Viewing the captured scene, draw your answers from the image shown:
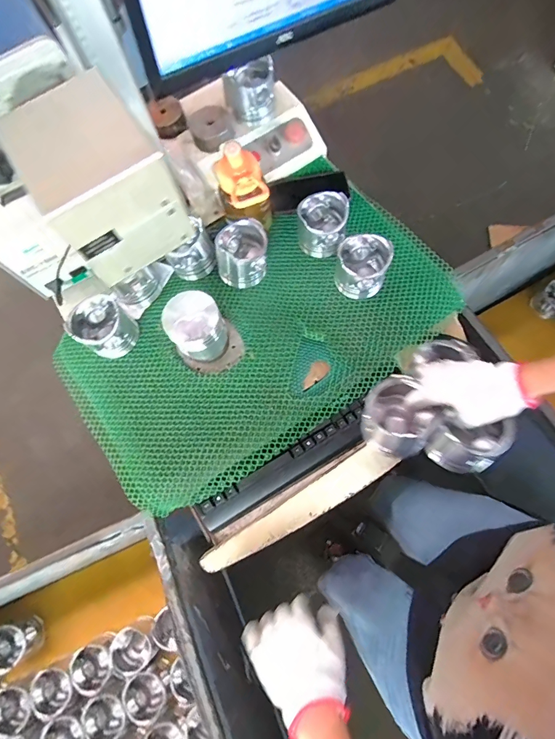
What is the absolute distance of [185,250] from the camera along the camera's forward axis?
0.680 m

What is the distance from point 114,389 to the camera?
67.1 cm

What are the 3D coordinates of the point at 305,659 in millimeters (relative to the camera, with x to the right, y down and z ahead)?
(32, 328, 423)

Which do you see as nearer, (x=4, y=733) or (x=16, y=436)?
(x=4, y=733)

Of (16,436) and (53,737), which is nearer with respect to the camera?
(53,737)

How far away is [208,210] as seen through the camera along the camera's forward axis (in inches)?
30.48

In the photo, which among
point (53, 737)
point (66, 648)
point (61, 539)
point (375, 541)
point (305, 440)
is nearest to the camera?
point (305, 440)

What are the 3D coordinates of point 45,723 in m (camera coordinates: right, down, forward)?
(-0.476, 0.726, 0.765)

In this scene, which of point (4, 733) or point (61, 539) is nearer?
point (4, 733)

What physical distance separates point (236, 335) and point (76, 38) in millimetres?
441

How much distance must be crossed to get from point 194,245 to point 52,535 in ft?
4.260

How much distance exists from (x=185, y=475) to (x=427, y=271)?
0.570m

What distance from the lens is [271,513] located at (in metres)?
0.670

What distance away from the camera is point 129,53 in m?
0.526

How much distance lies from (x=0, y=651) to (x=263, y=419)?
0.819m

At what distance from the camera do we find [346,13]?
60.9cm

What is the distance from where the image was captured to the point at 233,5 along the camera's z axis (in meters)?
0.538

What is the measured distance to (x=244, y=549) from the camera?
64.8 cm

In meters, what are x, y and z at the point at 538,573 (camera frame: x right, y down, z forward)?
(0.183, 0.143, 0.265)

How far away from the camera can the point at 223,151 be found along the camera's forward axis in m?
0.620

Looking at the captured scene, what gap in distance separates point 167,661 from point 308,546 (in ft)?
1.741

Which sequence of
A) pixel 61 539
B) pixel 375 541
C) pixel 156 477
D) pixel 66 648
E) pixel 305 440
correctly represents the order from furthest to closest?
pixel 61 539 > pixel 375 541 > pixel 66 648 > pixel 305 440 > pixel 156 477

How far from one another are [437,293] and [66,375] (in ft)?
2.287
